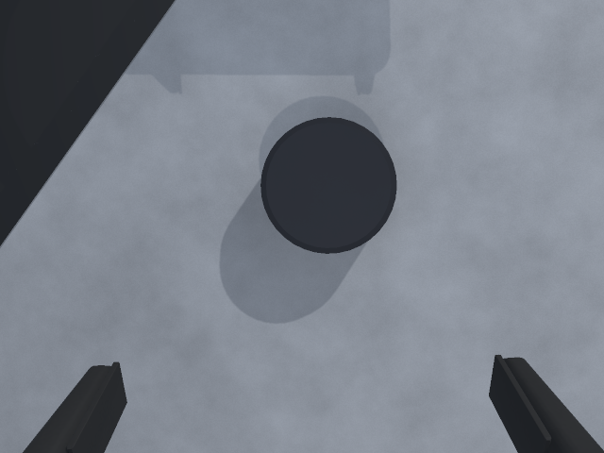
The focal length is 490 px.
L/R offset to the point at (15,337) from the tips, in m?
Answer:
left by 0.211 meters
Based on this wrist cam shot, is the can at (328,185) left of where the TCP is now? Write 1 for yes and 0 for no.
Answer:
0
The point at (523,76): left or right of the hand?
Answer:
right
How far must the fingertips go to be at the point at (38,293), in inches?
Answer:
11.6 inches
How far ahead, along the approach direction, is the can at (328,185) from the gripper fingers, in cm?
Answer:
17.9 centimeters
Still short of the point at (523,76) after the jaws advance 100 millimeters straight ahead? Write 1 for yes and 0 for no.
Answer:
1
